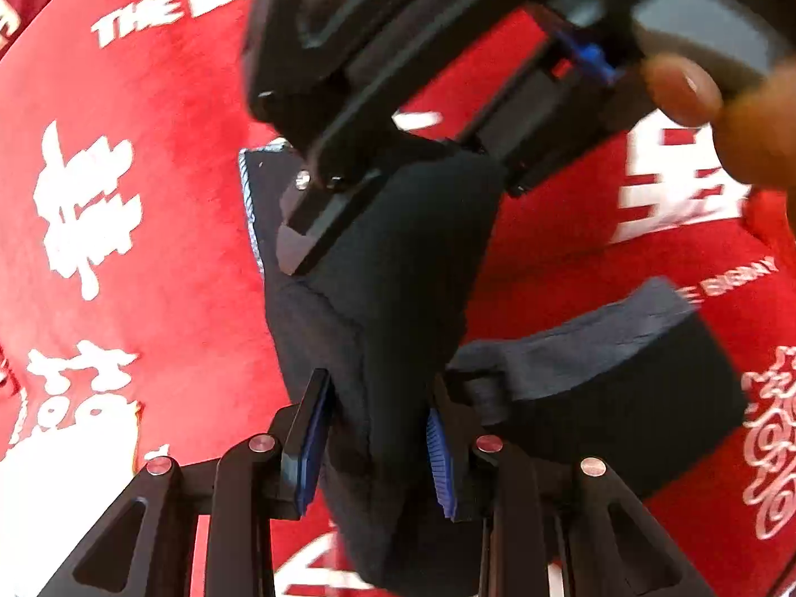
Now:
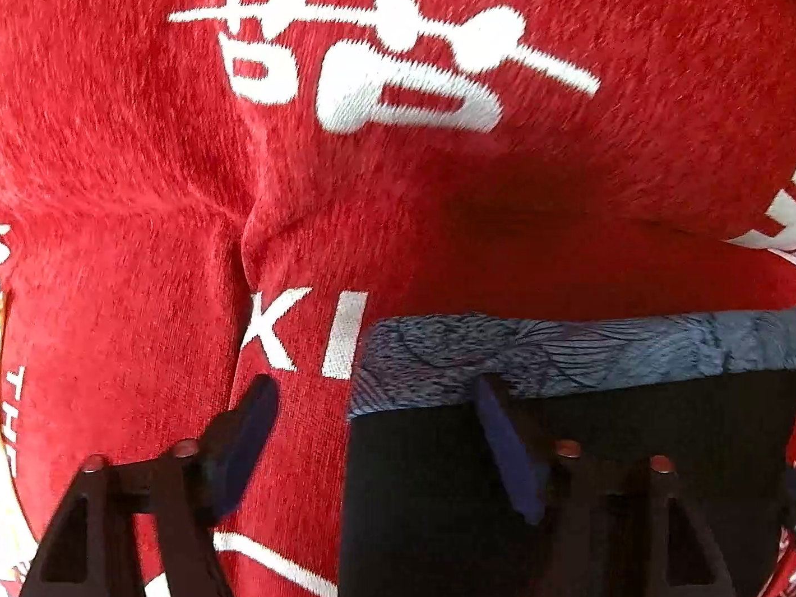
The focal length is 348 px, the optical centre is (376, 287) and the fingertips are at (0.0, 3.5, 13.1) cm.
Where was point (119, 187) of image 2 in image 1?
[243, 323]
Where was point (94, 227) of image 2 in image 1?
[219, 352]
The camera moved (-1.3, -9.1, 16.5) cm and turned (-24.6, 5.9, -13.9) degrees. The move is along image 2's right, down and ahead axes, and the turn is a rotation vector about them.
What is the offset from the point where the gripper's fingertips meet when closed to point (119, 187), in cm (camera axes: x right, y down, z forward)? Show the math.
In image 1: (243, 323)
Lens distortion: too large to triangulate
Depth: about 17.8 cm
Right of the camera: about -17.2 cm
Down from the camera: about -6.7 cm
Offset = (right, down, depth) - fingertips = (-17.2, -6.7, 17.8) - (0.0, 3.5, 13.1) = (-17.2, -10.2, 4.7) cm
If I closed now, would that point be between the fingertips? no
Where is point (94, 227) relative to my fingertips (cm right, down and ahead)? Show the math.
In image 1: (219, 352)
Lens distortion: too large to triangulate
Depth: about 21.4 cm
Right of the camera: about -23.4 cm
Down from the camera: about -5.0 cm
Offset = (right, down, depth) - fingertips = (-23.4, -5.0, 21.4) - (0.0, 3.5, 13.1) = (-23.4, -8.5, 8.3) cm
If I closed now, would that point be between the fingertips? no
